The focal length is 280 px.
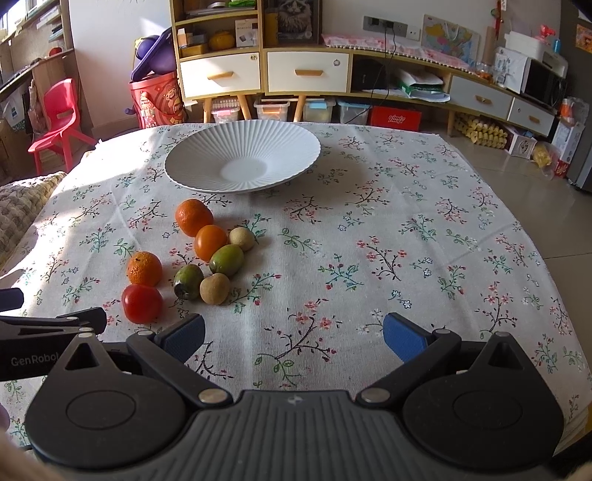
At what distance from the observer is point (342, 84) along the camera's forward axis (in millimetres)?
1077

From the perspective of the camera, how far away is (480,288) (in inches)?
9.48

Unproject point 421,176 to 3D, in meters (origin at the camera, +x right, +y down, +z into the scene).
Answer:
(0.200, -0.118, 0.389)

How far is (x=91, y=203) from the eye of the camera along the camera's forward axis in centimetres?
33.3

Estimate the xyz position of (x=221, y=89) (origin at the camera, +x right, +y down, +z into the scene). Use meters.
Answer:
(-0.327, -0.735, 1.065)

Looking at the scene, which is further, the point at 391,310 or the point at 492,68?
the point at 492,68

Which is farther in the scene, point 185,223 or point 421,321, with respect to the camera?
point 185,223

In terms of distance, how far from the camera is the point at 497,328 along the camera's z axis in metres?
0.20

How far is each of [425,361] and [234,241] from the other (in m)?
0.22

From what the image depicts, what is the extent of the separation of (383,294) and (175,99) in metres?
1.36

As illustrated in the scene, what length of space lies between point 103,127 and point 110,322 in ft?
5.68

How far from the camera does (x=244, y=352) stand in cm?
19.9

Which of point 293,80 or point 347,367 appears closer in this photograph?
point 347,367

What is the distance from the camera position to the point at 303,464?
3.7 cm

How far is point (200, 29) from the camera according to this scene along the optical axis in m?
0.95

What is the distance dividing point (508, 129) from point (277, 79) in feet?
4.61

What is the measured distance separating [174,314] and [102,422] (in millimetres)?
197

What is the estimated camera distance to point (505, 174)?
1.13 m

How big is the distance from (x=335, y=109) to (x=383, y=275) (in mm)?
1259

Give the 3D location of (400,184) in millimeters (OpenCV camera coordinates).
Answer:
(153, -97, 368)

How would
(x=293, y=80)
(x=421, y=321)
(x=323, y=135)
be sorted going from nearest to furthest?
1. (x=421, y=321)
2. (x=323, y=135)
3. (x=293, y=80)

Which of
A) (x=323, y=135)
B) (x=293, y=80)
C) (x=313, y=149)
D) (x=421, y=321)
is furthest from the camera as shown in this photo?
(x=293, y=80)

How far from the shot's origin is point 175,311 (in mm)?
224
